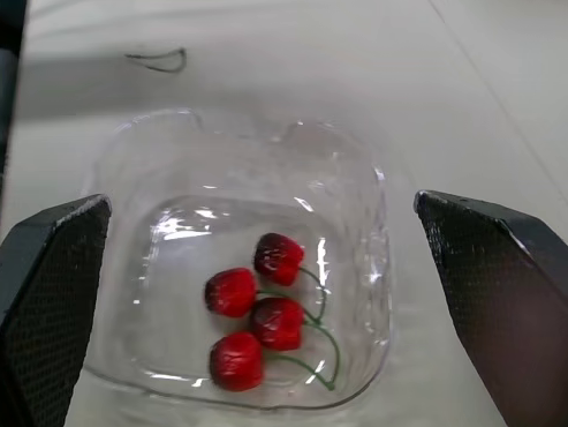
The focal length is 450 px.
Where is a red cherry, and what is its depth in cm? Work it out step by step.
Pixel: (235, 364)
Edge pixels: (209, 363), (262, 360)
Size in pixels = √((262 - 209)² + (363 - 360)²) = 53 px
Actual size ≈ 2.8 cm
Depth = focal length × actual size / size in pixels = 450 × 2.8 / 53 = 23.8 cm
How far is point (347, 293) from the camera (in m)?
0.267
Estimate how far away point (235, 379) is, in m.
0.229
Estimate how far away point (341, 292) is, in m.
0.268
